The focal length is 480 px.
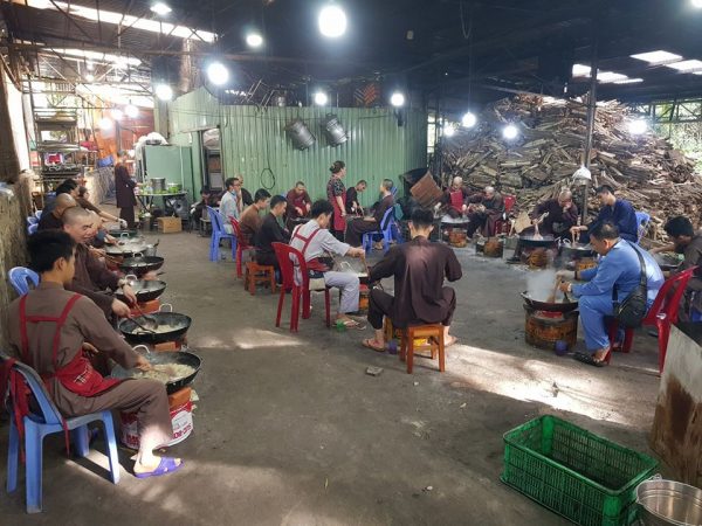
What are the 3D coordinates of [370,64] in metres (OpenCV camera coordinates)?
(0.52, -5.29, 12.88)

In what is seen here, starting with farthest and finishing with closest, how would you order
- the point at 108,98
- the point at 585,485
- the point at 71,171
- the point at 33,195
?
the point at 108,98
the point at 71,171
the point at 33,195
the point at 585,485

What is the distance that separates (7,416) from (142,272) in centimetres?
202

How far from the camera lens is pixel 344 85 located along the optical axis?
14.6 metres

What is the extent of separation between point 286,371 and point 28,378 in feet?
8.37

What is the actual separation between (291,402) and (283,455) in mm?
805

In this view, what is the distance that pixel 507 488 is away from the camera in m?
3.16

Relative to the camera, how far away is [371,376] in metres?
4.81

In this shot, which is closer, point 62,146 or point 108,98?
point 62,146

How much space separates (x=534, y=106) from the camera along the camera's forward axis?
44.9 ft

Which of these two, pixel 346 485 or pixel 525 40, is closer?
pixel 346 485

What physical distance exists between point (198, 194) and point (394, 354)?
451 inches

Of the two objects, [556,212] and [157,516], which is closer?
[157,516]

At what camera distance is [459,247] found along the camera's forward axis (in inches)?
453

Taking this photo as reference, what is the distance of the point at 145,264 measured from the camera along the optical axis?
18.2ft

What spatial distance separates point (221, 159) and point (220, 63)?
2363 millimetres

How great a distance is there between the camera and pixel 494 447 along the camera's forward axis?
11.9 ft

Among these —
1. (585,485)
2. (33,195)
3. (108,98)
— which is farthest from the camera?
(108,98)

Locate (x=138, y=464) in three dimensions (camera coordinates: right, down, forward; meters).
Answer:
(-1.44, 1.36, 3.26)

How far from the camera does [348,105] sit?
1471cm

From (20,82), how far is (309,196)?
28.9 ft

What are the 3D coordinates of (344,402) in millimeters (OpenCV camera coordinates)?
(-58, 1249, 4312)

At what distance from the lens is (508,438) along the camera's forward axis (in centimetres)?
307
